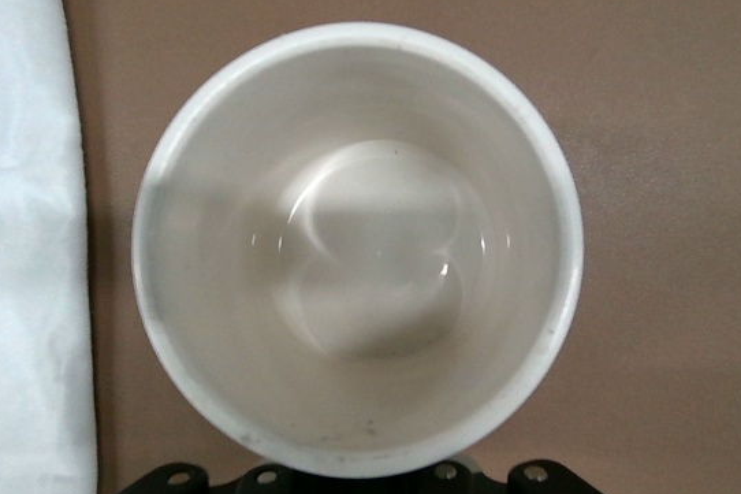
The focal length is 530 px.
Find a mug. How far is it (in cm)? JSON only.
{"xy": [358, 252], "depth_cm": 19.3}
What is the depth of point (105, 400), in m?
0.22
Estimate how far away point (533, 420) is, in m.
0.21
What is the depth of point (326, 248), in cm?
19.1
